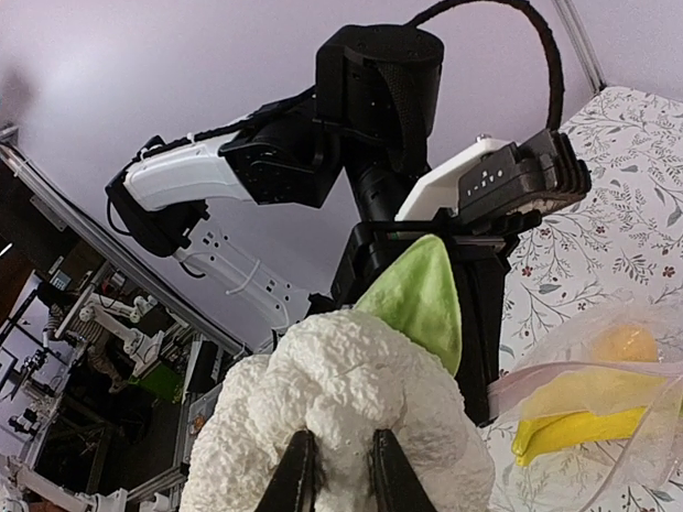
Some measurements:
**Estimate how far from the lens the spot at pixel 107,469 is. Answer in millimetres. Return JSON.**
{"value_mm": 2543}

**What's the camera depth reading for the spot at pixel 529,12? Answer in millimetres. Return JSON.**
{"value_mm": 136}

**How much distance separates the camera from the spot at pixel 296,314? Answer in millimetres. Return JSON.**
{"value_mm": 504}

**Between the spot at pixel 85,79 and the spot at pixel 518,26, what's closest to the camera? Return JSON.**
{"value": "spot at pixel 85,79"}

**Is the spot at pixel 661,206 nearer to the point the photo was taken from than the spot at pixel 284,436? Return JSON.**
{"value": false}

